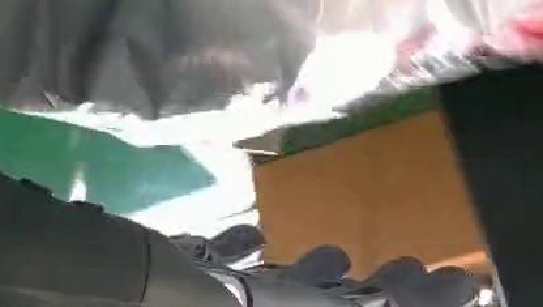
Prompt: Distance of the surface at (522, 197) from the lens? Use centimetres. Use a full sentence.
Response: The surface at (522, 197) has a depth from the camera of 25.2 centimetres.

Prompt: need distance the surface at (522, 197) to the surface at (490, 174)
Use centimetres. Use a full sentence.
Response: The actual distance between the surface at (522, 197) and the surface at (490, 174) is close to 1.9 centimetres.

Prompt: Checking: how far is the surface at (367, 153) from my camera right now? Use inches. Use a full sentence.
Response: The surface at (367, 153) appears at a camera distance of 17.2 inches.

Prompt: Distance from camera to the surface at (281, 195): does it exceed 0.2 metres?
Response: Yes.

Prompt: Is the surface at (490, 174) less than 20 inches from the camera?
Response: Yes.

